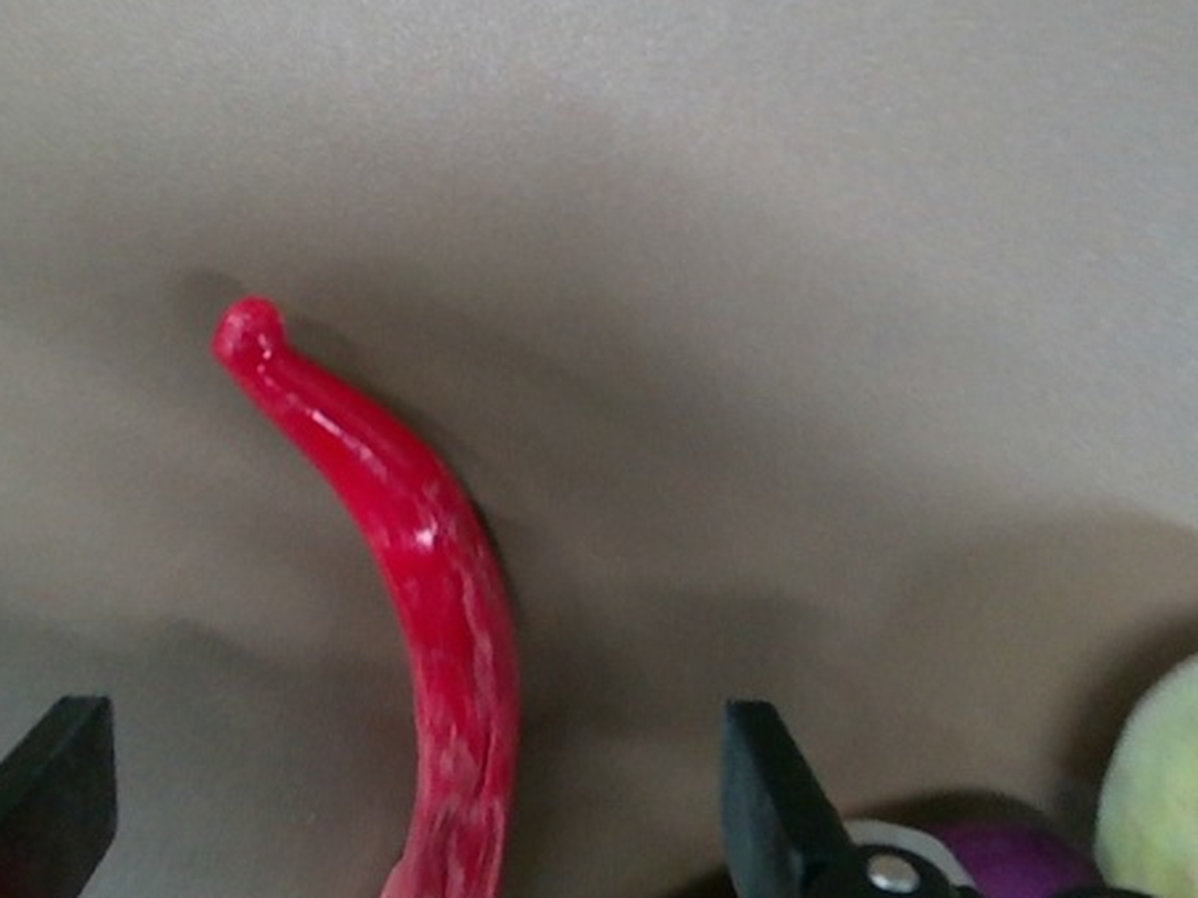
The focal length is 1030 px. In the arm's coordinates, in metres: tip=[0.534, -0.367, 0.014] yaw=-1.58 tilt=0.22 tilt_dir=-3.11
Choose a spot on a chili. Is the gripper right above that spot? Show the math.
Chili: at (425, 613)
Spot straight below the gripper: (422, 703)
Error right in the picture: about 0.001 m
Error up in the picture: about 0.017 m
Picture right, in the arm's axes = (cos(yaw), sin(yaw)) = (cos(-1.58), sin(-1.58)) = (-0.009, -1.000)
Picture up, in the arm's axes = (-sin(yaw), cos(yaw)) = (1.000, -0.009)
Move = error right * picture right + error up * picture up = 0.001 * (-0.009, -1.000) + 0.017 * (1.000, -0.009) = (0.017, -0.001) m
Target = tip + move = (0.534, -0.367) + (0.017, -0.001) = (0.551, -0.368) m
Distance to move = sqrt(0.017^2 + (-0.001)^2) = 0.017 m
Lined up (within 0.02 m)? 0.017 < 0.02, so yes
